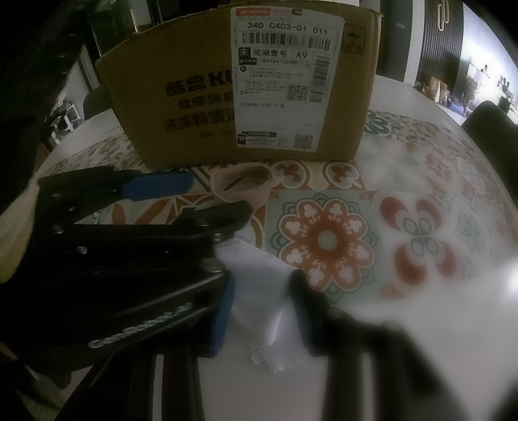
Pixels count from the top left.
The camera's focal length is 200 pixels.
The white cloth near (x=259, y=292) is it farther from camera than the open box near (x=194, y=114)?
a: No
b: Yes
a
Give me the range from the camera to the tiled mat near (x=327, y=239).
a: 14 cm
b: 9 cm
a
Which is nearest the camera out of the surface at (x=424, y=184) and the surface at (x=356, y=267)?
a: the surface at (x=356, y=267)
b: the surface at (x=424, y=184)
a
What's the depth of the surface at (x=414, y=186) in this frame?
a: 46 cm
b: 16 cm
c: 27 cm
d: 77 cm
b
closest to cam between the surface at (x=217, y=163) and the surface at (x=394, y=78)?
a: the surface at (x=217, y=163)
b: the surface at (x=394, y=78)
a
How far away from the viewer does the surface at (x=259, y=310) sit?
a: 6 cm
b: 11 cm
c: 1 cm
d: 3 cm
b
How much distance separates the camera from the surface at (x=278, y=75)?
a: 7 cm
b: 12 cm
b
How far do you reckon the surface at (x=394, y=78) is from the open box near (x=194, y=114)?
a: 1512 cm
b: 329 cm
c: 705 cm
b
